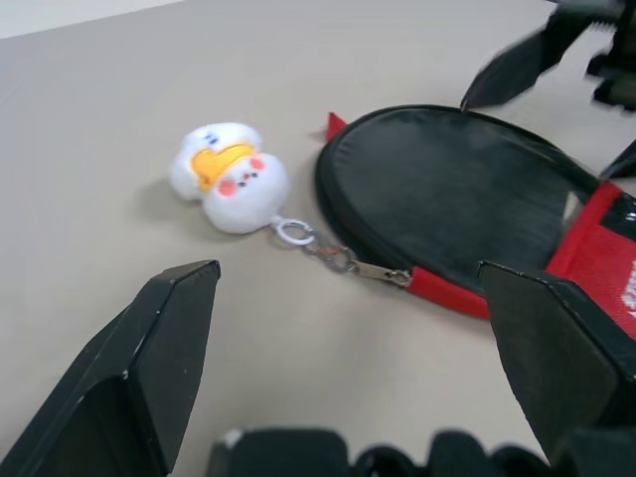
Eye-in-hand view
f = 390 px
**So how far away from us is the surface at x=309, y=228 in this picture in millimeters?**
Approximately 219 mm.

**Report the depth value at the surface at x=603, y=330. Use millimeters.**
Approximately 65 mm.

**the surface at x=483, y=153 or the surface at x=430, y=276 nearer to camera**
The surface at x=430, y=276.

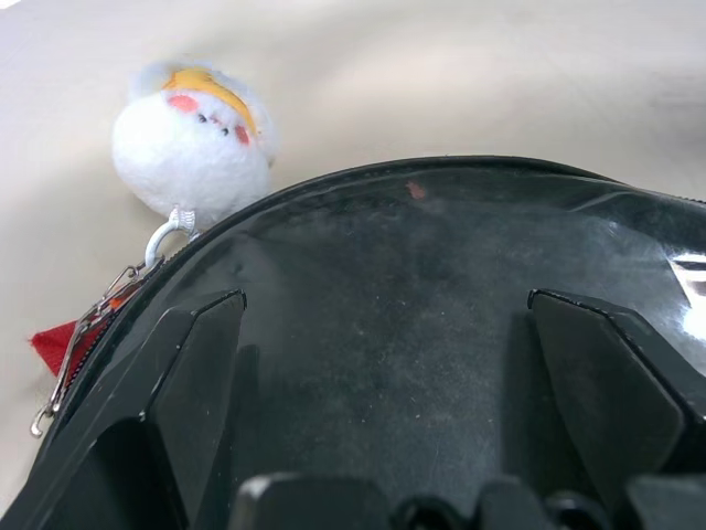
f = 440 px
**So how far away from us is the surface at x=261, y=391 in this picture in millimeters?**
Approximately 104 mm.

**Report the depth value at the surface at x=258, y=346. Use millimeters.**
Approximately 112 mm.

**the surface at x=584, y=400 or the surface at x=395, y=364 nearer to camera**
The surface at x=584, y=400.

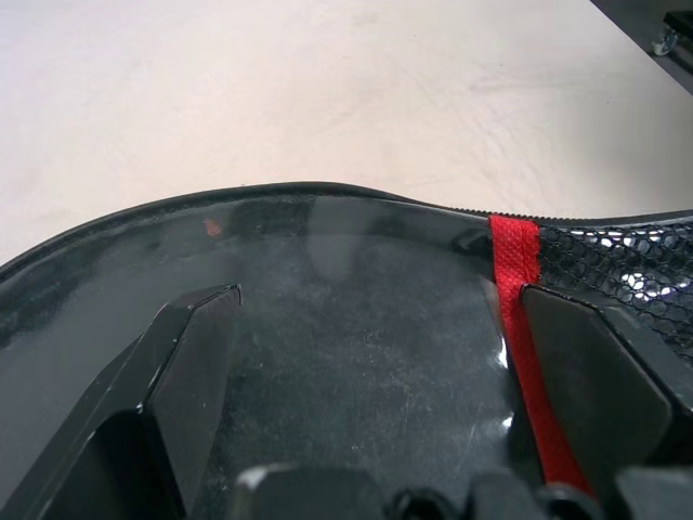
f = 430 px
**So how far away from us is the surface at x=212, y=268 in this picture in millimeters?**
Approximately 125 mm.

**Report the depth value at the surface at x=522, y=101. Use millimeters.**
Approximately 200 mm.

**the surface at x=261, y=121 or the surface at x=481, y=469 nearer to camera**
The surface at x=481, y=469.

